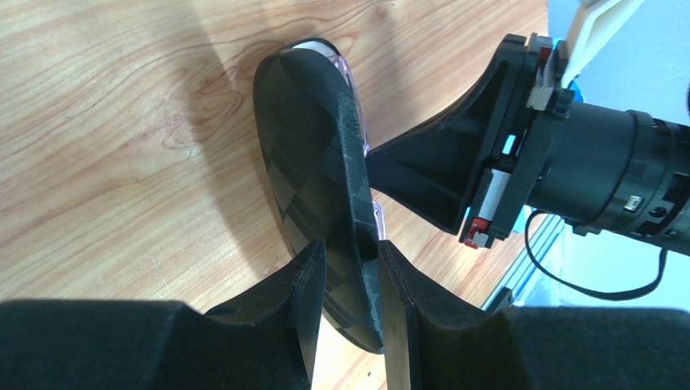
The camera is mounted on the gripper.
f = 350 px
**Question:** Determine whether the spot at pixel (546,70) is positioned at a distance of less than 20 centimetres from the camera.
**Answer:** Yes.

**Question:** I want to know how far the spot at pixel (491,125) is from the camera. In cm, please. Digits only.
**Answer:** 15.9

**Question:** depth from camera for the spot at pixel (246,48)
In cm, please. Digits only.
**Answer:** 17.8

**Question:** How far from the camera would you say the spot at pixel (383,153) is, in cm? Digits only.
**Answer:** 20.8

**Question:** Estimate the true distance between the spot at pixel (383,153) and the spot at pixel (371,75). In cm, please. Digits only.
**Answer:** 6.5

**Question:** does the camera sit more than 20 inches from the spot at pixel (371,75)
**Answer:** No.

